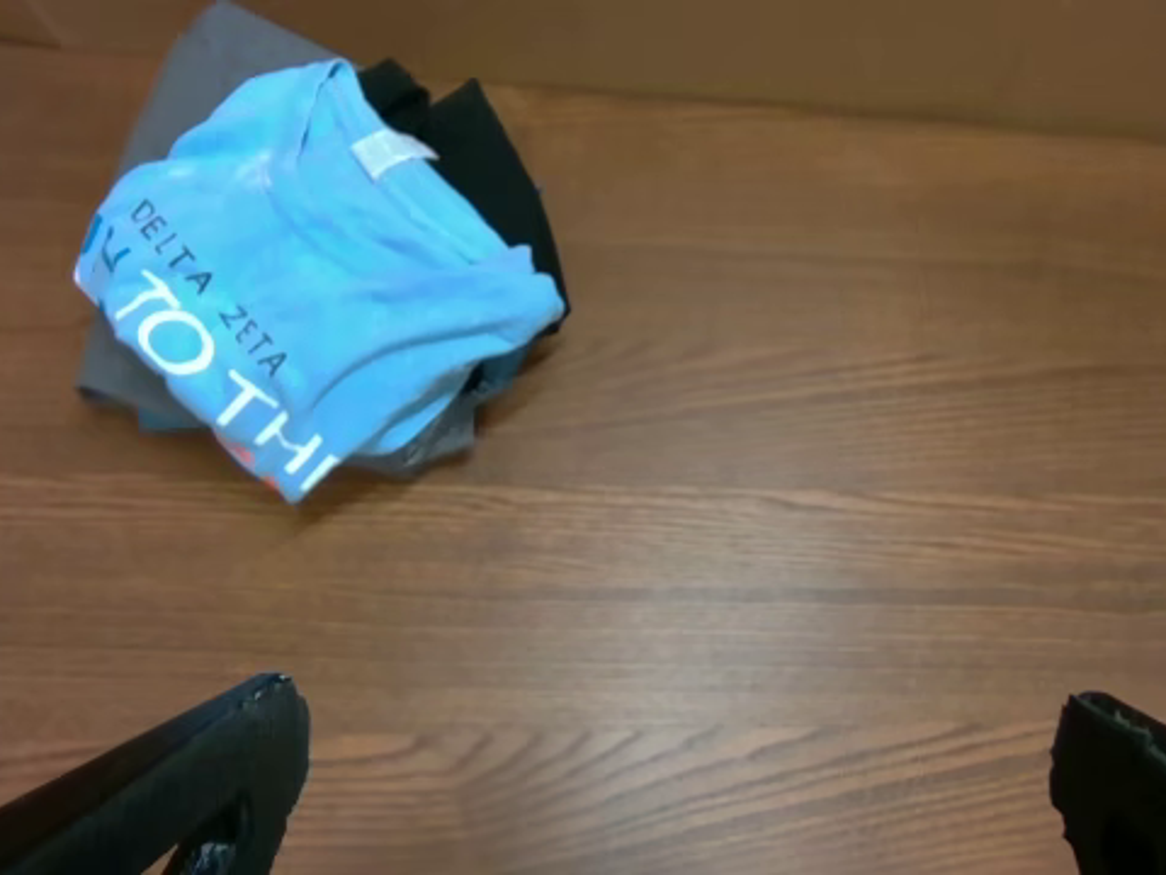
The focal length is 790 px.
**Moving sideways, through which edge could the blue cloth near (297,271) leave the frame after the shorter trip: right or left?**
left

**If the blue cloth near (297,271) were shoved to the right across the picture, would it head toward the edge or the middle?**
the middle

